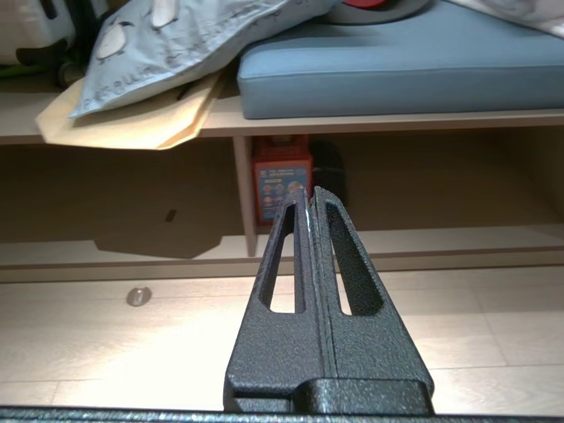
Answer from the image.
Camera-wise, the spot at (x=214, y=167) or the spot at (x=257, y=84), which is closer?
spot at (x=257, y=84)
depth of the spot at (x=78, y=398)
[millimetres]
740
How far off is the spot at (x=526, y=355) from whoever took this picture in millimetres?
800
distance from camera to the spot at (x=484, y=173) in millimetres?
1107
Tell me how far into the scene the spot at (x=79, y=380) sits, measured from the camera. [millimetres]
775
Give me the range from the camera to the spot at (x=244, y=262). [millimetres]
920
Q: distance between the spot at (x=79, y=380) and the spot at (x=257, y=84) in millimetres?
689
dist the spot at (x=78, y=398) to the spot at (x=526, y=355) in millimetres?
914
